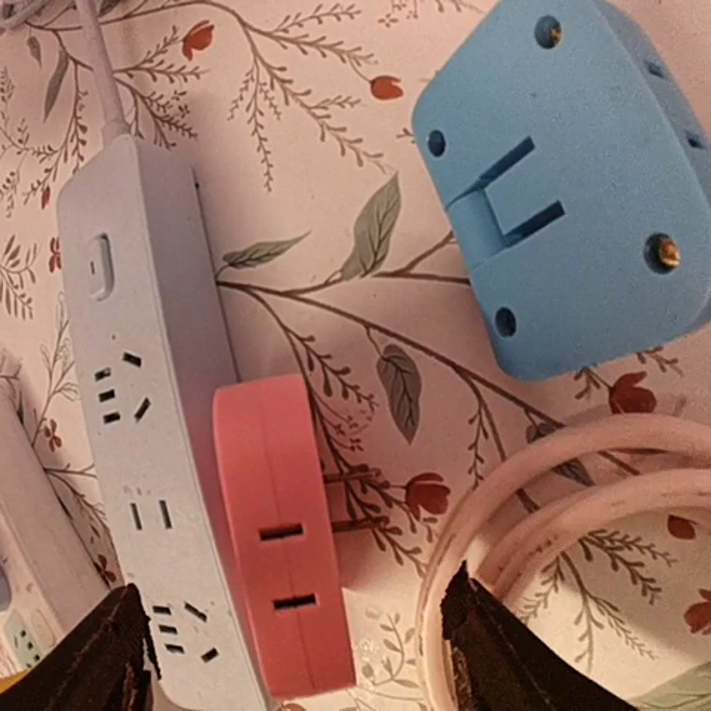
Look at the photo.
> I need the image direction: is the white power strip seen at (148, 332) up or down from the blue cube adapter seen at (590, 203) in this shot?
down
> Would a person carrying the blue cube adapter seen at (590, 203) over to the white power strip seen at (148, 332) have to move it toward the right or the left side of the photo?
left
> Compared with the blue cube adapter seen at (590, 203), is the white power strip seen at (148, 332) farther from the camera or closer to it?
farther
